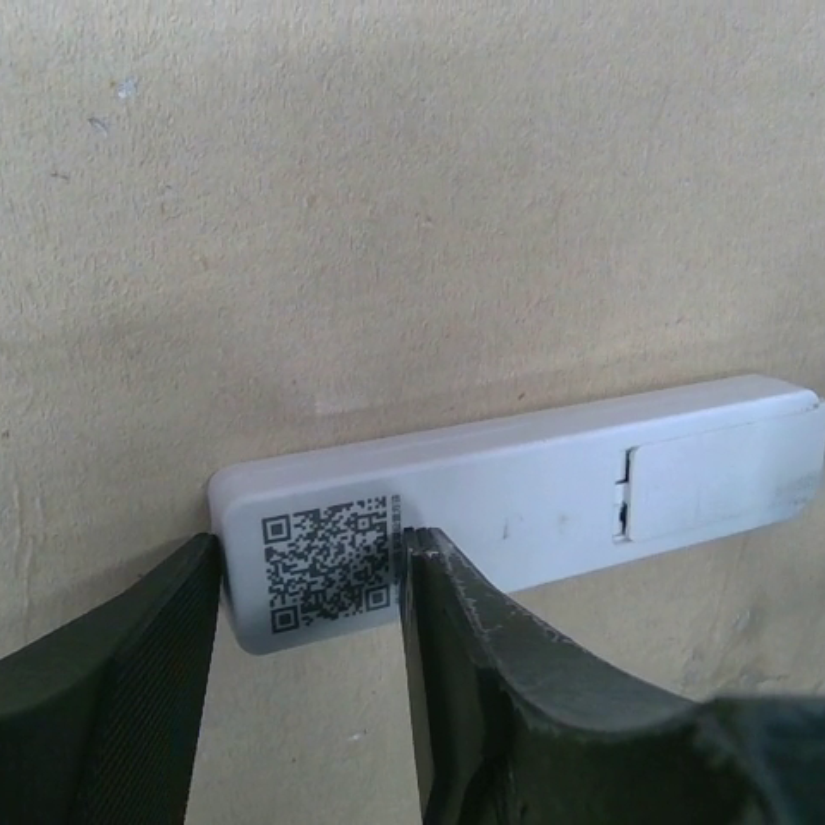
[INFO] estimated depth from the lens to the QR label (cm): 14
